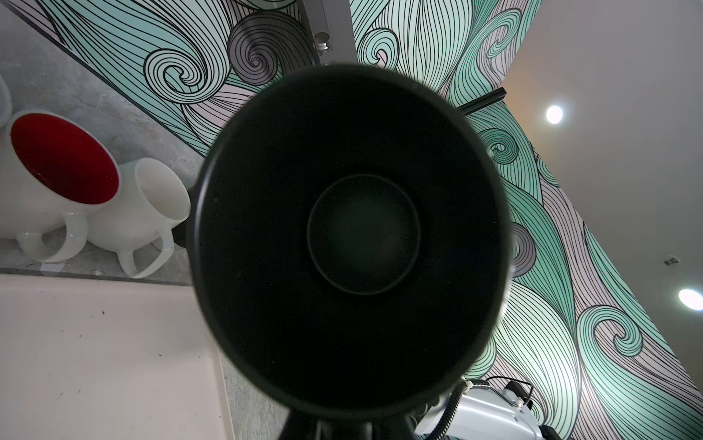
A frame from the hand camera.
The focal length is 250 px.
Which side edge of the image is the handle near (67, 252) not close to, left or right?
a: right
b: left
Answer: a
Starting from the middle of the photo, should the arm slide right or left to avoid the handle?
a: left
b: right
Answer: b
